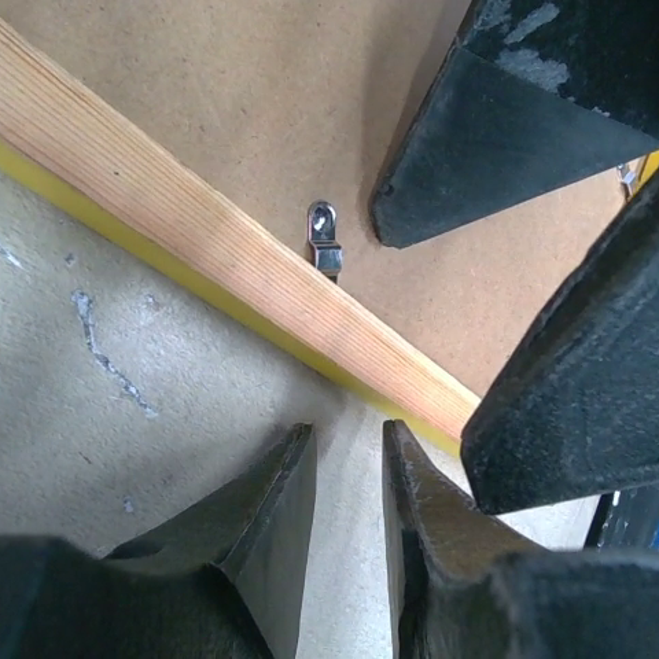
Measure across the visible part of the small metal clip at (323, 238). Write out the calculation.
Real span ~ 1.8 cm
Edge pixels: (317, 201), (330, 279)
Span in pixels = sqrt((330 - 317)**2 + (279 - 201)**2) = 79 px
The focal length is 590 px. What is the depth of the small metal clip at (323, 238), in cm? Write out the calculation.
Depth = focal length * real span / span in pixels = 590 * 1.8 / 79 = 13.4 cm
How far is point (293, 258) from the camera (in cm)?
12.6
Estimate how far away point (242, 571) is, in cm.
6.5
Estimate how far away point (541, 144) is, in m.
0.136
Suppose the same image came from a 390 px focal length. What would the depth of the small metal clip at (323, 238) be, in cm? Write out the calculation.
Depth = focal length * real span / span in pixels = 390 * 1.8 / 79 = 8.9 cm
